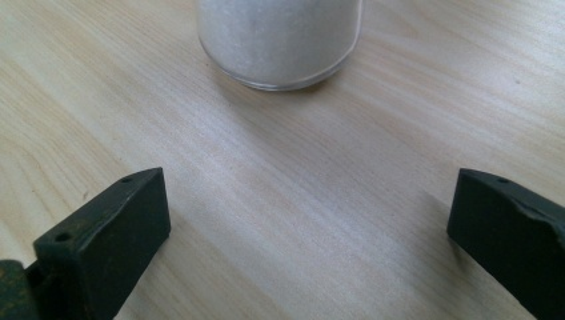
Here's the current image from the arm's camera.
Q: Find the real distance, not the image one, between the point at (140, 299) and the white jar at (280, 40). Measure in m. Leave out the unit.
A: 0.12
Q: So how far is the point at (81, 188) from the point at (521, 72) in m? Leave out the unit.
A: 0.24
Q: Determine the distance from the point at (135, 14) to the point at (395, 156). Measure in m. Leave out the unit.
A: 0.19
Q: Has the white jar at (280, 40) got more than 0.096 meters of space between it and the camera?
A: yep
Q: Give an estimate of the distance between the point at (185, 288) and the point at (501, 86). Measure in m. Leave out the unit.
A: 0.19
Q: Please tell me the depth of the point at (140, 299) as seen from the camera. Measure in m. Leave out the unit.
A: 0.11
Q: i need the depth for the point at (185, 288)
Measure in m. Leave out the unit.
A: 0.11
